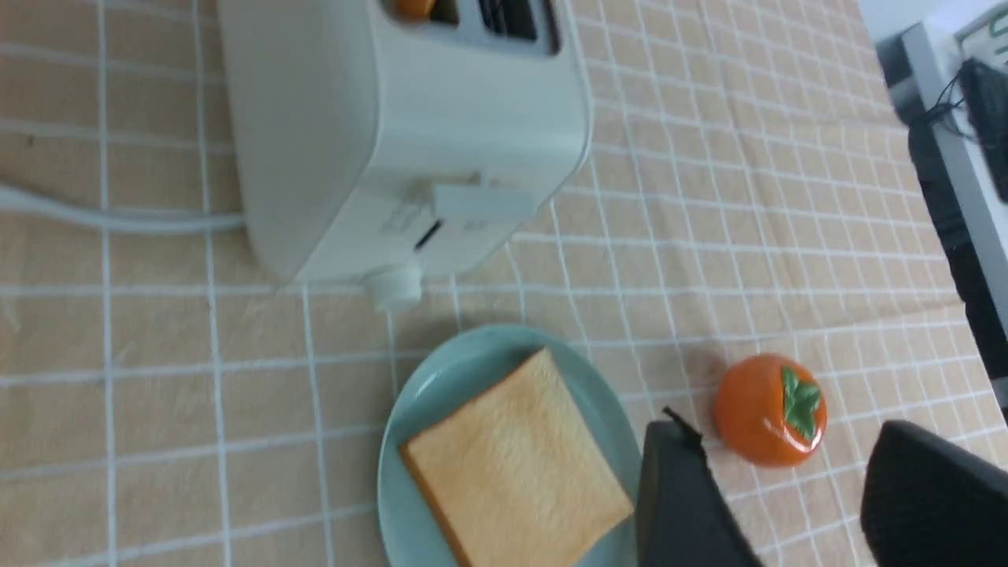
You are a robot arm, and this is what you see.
Query: How wide is the orange persimmon at [768, 402], so I know how far to open the claw? Roughly is fine.
Result: I'd estimate 8 cm.
Query: What distance separates the pale blue-green plate at [470, 363] from the orange persimmon at [768, 402]? Roughly is fine.
Result: The distance is about 22 cm.
Query: What's the camera's distance to the orange persimmon at [768, 402]? Roughly is fine.
Result: Somewhere near 50 cm.
